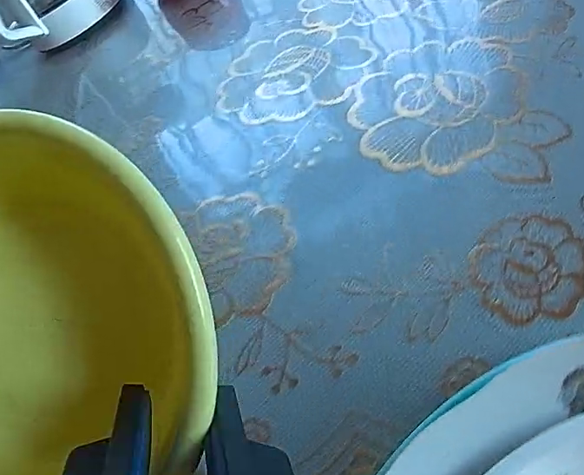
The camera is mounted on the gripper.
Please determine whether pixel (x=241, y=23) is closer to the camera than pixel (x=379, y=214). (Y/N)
N
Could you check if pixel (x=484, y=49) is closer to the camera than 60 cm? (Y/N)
Y
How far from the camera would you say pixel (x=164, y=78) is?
42.2 cm
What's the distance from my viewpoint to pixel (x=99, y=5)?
52.8 cm
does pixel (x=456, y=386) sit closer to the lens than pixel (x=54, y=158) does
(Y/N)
N
